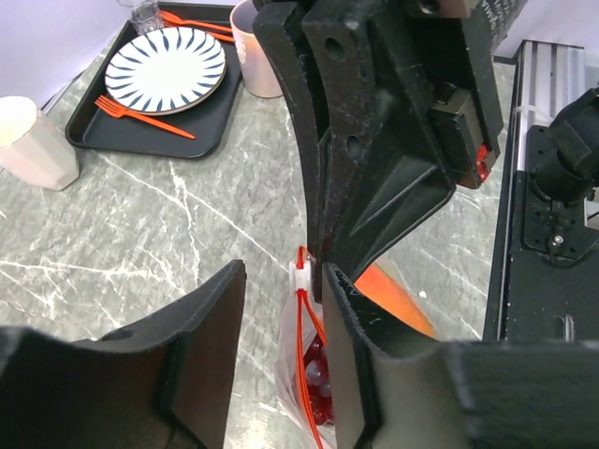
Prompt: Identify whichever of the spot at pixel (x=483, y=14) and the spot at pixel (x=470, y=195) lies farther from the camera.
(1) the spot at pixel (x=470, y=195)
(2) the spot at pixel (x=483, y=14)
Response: 1

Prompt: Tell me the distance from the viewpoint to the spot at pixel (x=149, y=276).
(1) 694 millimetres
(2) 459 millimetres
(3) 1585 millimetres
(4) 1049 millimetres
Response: 2

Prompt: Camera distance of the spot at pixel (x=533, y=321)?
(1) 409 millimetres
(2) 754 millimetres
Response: 1

